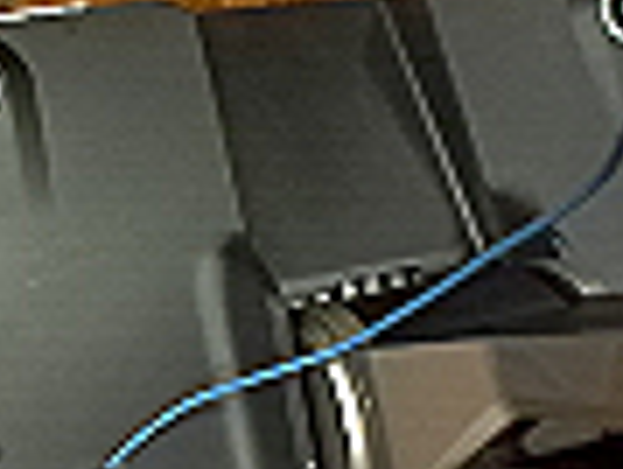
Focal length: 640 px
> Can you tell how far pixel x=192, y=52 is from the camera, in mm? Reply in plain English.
The camera is separated from pixel x=192, y=52 by 447 millimetres.
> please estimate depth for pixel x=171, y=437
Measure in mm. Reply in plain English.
From the viewpoint of this photo, pixel x=171, y=437 is 375 millimetres away.
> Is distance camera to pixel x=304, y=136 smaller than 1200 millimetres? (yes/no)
Yes
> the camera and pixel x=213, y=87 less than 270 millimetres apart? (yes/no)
No
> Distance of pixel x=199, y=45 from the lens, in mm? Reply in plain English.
Pixel x=199, y=45 sits 450 millimetres from the camera.
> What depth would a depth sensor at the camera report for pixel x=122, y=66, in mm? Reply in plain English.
Seen from the camera, pixel x=122, y=66 lies at a depth of 429 millimetres.
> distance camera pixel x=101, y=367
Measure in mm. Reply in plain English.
The distance from the camera to pixel x=101, y=367 is 379 millimetres.
